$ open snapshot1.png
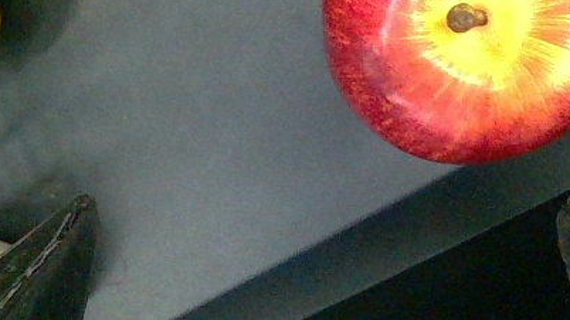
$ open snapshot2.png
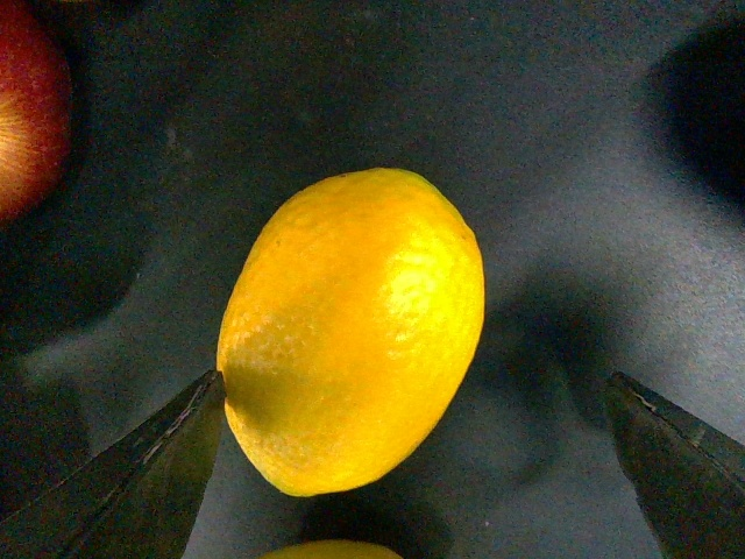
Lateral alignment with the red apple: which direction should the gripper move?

Left

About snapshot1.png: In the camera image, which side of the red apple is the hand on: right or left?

Left

